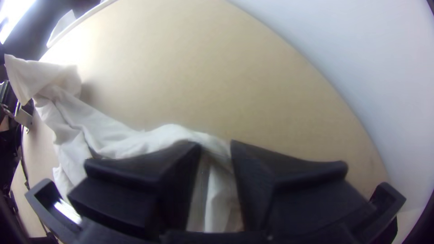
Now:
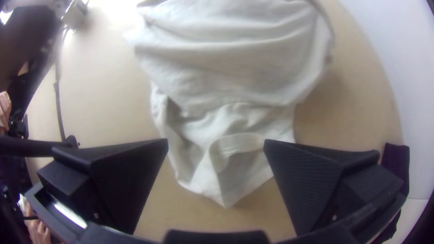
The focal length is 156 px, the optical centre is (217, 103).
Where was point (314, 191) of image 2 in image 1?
on the gripper
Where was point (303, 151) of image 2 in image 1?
on the gripper
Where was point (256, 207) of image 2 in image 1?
out of view
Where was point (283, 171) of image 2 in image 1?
on the gripper
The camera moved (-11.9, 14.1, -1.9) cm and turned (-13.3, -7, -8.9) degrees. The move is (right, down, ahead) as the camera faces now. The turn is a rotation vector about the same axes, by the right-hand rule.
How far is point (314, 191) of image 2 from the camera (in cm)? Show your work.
Match in image 1: it moves with the camera, so can't triangulate
Estimated depth: about 5.1 cm
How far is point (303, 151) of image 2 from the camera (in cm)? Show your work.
Match in image 1: it moves with the camera, so can't triangulate
Estimated depth: about 6.2 cm
